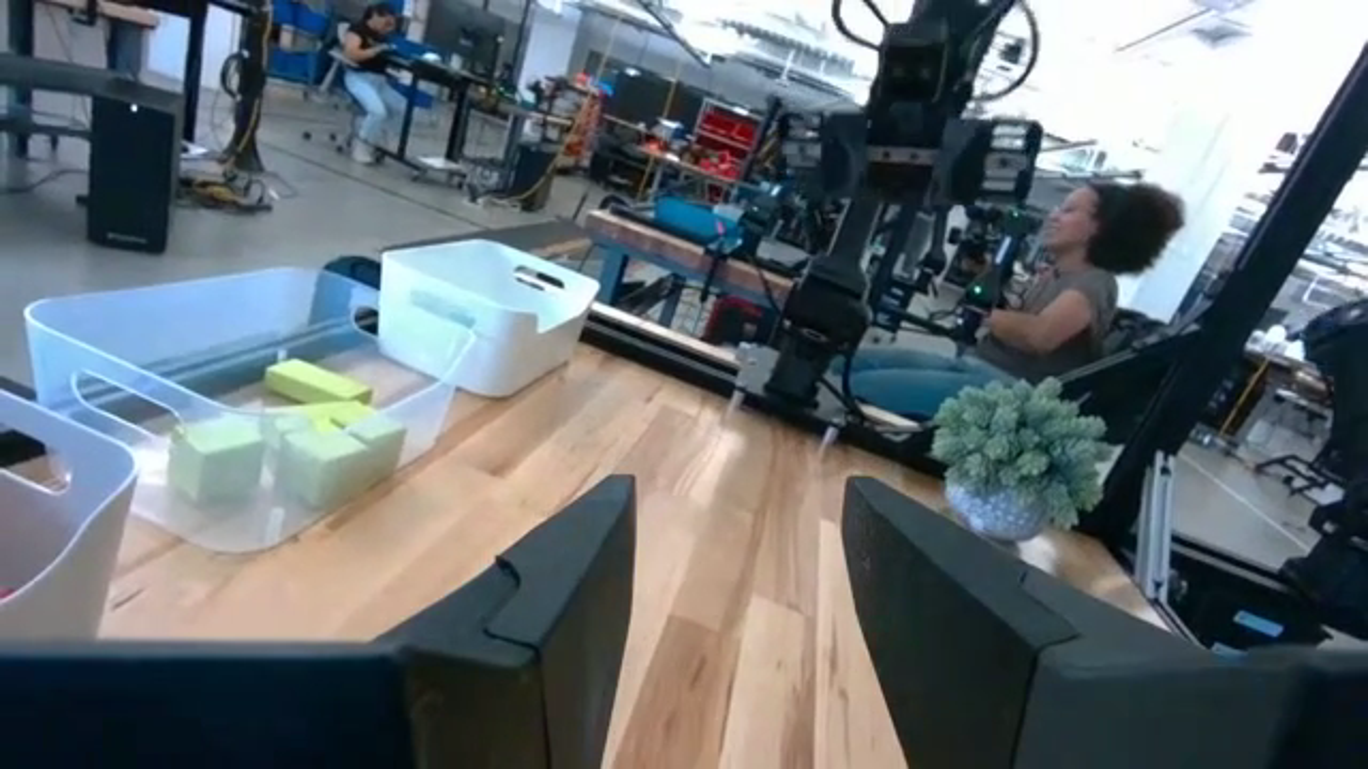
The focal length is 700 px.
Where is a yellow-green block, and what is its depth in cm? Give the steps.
Pixel: (306, 383)
Edge pixels: (268, 371), (366, 403)
Size in the image = sqrt((366 - 268)^2 + (403 - 371)^2) = 103 px
True size ≈ 6.7 cm
Distance from the camera = focal length * true size / size in the image = 700 * 6.7 / 103 = 45.5 cm
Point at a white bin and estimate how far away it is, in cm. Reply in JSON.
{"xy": [458, 291], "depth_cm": 53.3}
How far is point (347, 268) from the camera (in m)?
0.629
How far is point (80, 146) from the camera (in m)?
3.451
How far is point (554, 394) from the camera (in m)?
0.614
